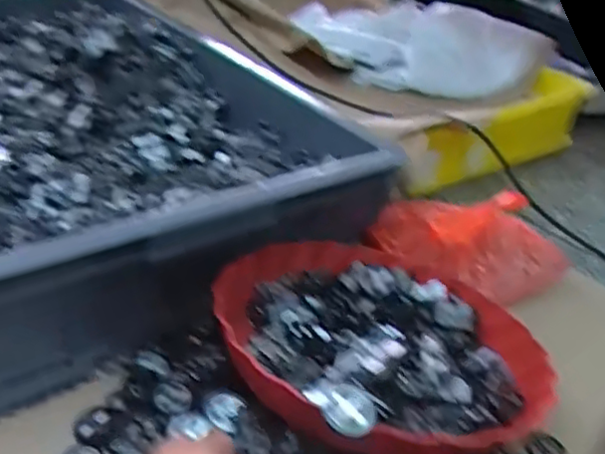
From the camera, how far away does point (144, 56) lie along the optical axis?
799 millimetres

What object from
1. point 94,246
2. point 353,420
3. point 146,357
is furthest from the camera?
point 146,357

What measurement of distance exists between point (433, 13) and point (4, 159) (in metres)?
0.666

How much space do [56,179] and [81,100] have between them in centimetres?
11.6

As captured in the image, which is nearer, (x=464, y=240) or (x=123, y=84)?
(x=464, y=240)

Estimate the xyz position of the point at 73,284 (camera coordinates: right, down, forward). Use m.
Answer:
(-0.150, 0.037, 0.438)

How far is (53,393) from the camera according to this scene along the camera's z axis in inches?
19.00

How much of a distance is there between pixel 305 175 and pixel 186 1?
1.756 ft

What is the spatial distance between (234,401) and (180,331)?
0.361 feet

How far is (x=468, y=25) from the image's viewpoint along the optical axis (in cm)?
100.8

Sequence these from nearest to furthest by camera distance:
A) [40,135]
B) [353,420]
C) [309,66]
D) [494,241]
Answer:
[353,420], [494,241], [40,135], [309,66]

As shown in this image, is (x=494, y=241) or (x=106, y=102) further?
(x=106, y=102)

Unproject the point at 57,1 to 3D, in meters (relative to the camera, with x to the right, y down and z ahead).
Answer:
(-0.326, -0.300, 0.890)

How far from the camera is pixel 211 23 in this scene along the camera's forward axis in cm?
92.2

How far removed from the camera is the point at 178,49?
833 mm

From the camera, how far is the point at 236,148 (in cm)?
72.2

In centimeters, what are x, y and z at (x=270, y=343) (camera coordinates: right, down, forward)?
(-2.1, 7.7, 44.3)

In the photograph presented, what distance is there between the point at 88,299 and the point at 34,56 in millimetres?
470

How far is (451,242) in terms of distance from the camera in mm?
598

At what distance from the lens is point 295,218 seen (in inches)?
21.32

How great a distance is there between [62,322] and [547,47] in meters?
0.791

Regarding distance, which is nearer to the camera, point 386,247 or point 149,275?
point 149,275

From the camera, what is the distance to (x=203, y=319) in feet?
1.816
